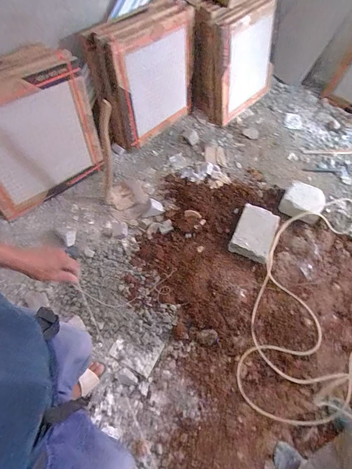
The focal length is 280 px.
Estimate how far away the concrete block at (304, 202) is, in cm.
166.0
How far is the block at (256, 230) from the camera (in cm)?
153.9
